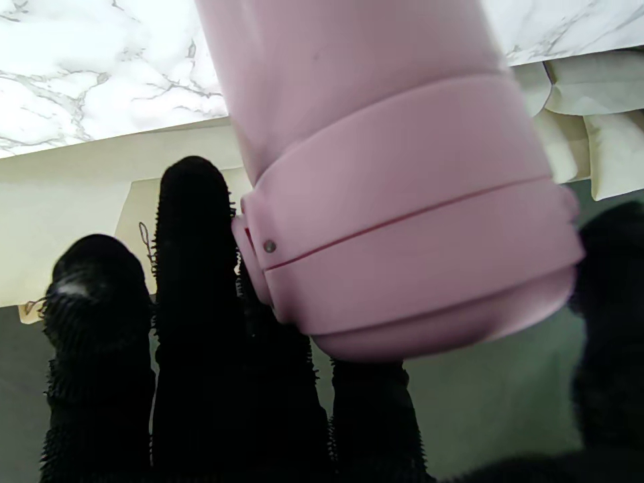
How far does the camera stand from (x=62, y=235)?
1.281 ft

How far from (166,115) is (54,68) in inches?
4.30

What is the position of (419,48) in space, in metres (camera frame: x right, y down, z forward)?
(0.016, -0.032, 0.063)

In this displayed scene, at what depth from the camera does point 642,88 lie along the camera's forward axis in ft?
2.430

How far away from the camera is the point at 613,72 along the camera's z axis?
0.721 m

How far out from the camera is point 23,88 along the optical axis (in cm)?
24.1

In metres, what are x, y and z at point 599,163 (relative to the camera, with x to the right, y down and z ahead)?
(0.472, -0.134, 0.685)

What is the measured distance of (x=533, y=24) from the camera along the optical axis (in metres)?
0.379

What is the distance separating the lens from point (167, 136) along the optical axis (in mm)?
447

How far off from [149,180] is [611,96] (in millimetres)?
793

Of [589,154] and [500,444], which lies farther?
[589,154]

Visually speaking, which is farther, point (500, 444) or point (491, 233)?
point (500, 444)

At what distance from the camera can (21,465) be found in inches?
13.63

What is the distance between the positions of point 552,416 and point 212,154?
663 millimetres

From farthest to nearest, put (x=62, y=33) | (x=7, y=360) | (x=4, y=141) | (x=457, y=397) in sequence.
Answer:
(x=457, y=397), (x=7, y=360), (x=4, y=141), (x=62, y=33)

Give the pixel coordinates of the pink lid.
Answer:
(409, 249)

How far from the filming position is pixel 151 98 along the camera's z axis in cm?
30.4

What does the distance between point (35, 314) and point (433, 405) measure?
544 mm
